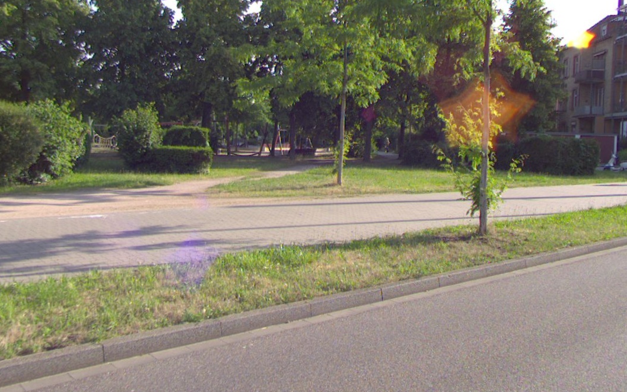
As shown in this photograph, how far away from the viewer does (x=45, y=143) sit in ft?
52.0

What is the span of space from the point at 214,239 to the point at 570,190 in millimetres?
14584

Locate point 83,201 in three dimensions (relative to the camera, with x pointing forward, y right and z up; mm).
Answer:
(11715, -4658, -122)

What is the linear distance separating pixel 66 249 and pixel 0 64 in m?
23.7

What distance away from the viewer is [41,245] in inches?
288

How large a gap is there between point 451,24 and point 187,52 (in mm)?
23286

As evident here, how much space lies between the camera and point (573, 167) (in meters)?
30.0

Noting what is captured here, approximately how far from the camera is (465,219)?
1146cm

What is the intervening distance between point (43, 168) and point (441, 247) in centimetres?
1303

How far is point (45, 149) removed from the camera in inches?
627

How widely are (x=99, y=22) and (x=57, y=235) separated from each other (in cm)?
2483

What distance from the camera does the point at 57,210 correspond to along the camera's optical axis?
33.3 ft

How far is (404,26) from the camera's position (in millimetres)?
7976

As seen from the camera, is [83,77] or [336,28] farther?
[83,77]

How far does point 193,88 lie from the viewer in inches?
1229

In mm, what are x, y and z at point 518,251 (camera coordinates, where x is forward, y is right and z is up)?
(8541, 2864, -731)

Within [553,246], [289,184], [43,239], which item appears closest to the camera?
[43,239]

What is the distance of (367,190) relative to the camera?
16.2 meters

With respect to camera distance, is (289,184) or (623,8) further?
(623,8)

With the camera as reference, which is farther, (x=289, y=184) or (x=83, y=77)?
(x=83, y=77)

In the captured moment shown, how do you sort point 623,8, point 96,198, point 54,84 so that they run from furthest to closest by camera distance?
point 623,8, point 54,84, point 96,198

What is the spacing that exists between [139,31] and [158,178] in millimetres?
14603

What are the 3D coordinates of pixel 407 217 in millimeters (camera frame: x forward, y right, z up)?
(11348, 1771, -375)
